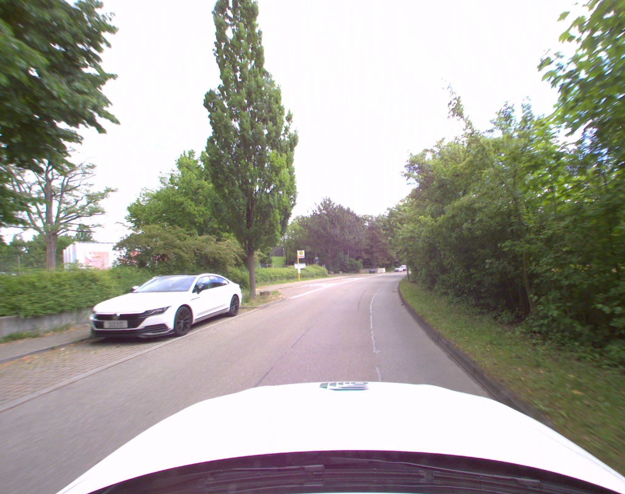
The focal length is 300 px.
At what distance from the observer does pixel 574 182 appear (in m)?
4.61

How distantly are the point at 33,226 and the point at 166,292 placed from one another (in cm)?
340

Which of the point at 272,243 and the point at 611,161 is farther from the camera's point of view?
the point at 272,243

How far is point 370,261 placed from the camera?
2916 inches

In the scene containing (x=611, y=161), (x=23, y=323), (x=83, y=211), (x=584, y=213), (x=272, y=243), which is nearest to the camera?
(x=611, y=161)

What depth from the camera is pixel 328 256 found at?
59787 millimetres

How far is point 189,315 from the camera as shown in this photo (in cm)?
731

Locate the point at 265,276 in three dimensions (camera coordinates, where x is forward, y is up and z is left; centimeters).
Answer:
(2898, -282, 436)

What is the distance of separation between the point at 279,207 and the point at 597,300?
11.6 meters

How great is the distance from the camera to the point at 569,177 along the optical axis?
14.9 ft

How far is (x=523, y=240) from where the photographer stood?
213 inches

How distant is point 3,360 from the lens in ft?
17.7

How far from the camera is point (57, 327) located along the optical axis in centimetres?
778

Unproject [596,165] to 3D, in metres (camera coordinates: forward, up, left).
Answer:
(3.87, 1.11, -3.92)

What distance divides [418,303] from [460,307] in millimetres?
1973

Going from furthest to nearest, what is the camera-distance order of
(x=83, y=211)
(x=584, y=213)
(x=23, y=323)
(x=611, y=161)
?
(x=83, y=211) → (x=23, y=323) → (x=584, y=213) → (x=611, y=161)

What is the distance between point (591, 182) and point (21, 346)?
37.2 feet

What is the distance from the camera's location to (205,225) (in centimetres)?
2305

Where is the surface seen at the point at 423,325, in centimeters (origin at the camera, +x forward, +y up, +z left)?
(749, -202, -291)

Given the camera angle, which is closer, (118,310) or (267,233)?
(118,310)

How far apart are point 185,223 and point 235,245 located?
7046 mm

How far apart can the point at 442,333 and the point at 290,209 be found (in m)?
9.71

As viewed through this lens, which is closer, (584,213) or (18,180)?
(584,213)
